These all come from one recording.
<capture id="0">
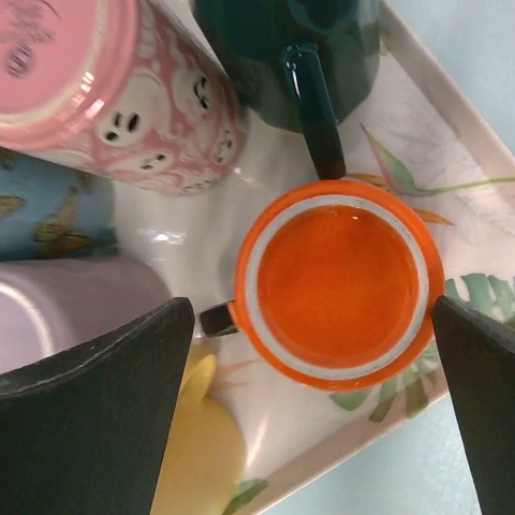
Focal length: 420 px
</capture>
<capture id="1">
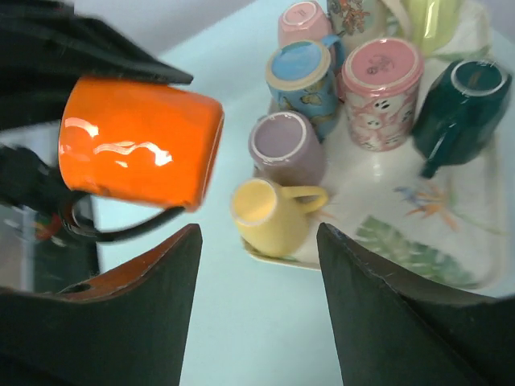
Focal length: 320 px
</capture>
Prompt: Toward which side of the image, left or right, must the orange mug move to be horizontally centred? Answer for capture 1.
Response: right

